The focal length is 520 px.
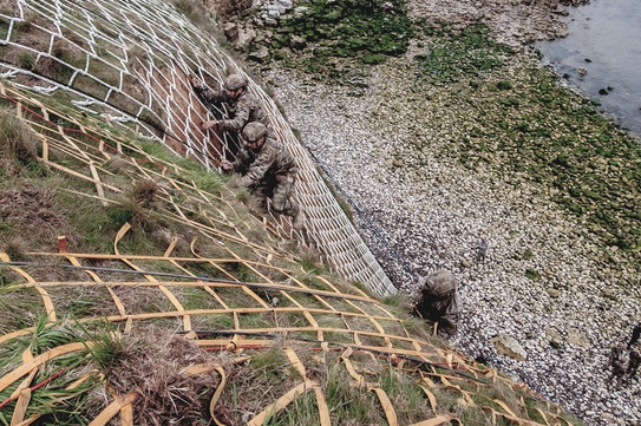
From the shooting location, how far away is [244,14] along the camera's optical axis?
772 inches

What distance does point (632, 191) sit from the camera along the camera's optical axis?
45.7ft

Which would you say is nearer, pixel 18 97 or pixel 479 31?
pixel 18 97

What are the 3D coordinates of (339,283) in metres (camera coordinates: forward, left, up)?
(4.54, -0.12, -0.58)

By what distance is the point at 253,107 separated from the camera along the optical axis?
21.1 ft

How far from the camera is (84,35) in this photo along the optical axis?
5435 millimetres

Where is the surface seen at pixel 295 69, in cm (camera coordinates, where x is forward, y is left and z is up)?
(1737, 92, 495)

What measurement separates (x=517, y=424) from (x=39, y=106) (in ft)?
13.0

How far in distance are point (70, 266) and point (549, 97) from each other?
17.2 m

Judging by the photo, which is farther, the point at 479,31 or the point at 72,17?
the point at 479,31

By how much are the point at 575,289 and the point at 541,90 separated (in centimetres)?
860

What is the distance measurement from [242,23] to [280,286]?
58.4 ft

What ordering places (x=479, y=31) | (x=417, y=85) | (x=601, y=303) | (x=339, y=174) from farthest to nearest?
(x=479, y=31), (x=417, y=85), (x=339, y=174), (x=601, y=303)

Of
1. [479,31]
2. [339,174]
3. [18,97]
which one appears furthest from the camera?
[479,31]

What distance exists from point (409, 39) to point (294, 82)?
216 inches

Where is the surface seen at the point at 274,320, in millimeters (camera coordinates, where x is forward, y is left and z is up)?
(3112, 293, -618)

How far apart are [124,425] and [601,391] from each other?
951cm

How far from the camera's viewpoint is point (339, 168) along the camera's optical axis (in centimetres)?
1342

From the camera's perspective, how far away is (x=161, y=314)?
2.36 meters

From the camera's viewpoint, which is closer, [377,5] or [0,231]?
[0,231]

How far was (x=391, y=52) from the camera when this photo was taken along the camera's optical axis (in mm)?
18694

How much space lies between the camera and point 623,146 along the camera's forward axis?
1550cm

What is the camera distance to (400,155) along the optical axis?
552 inches
